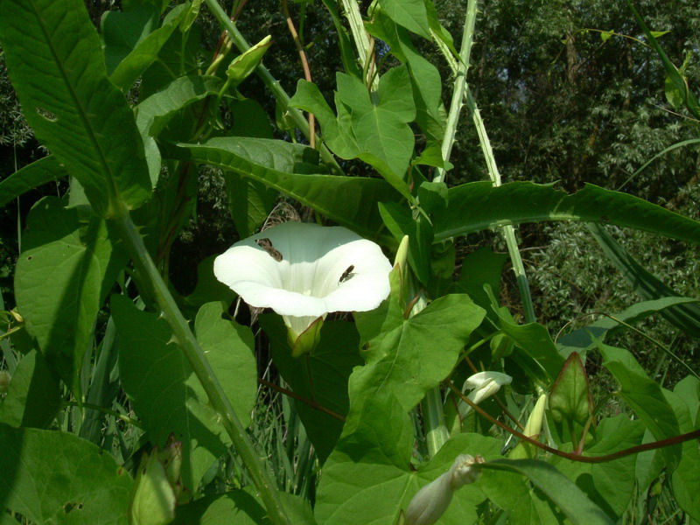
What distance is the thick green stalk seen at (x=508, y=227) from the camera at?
14.3in
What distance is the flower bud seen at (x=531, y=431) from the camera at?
12.1in
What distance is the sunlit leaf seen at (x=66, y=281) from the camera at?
11.5in
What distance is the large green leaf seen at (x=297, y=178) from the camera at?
12.0in
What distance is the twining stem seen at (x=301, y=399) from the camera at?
12.9in
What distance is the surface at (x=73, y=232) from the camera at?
12.0in
